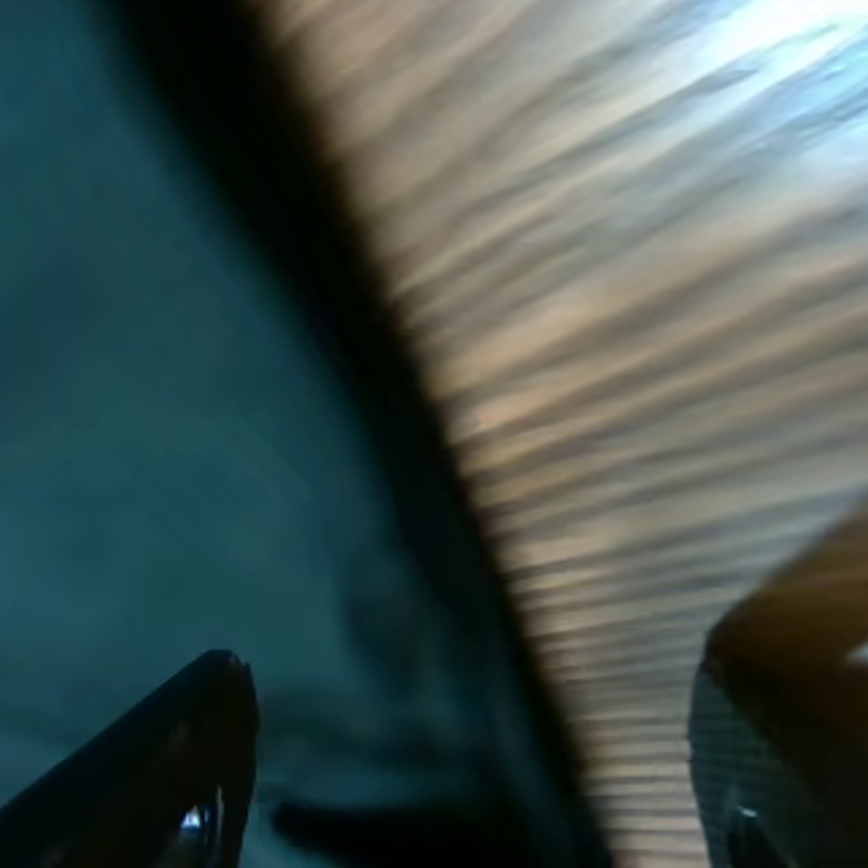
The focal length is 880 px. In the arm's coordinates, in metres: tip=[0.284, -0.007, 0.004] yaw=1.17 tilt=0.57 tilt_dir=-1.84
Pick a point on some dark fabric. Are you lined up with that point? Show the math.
Dark fabric: pixel (14, 473)
Spot straight below the gripper: (541, 612)
Offset right in the picture ≈ -0.105 m
Offset up in the picture ≈ -0.015 m, after correcting for the viewing angle (in raw pixels, the point is above the landing spot)
Picture right, in the arm's axes = (cos(yaw), sin(yaw)) = (cos(1.17), sin(1.17)) = (0.390, 0.921)
Picture up, in the arm's axes = (-sin(yaw), cos(yaw)) = (-0.921, 0.390)
Move = offset right · picture right + offset up · picture up = -0.105 · (0.390, 0.921) + (-0.015) · (-0.921, 0.390) = (-0.027, -0.103) m
Goal = tip + move = (0.284, -0.007) + (-0.027, -0.103) = (0.257, -0.110) m
Length of the move = √((-0.027)² + (-0.103)²) = 0.106 m
Lined up (within 0.02 m)? 0.106 ≥ 0.02, so no
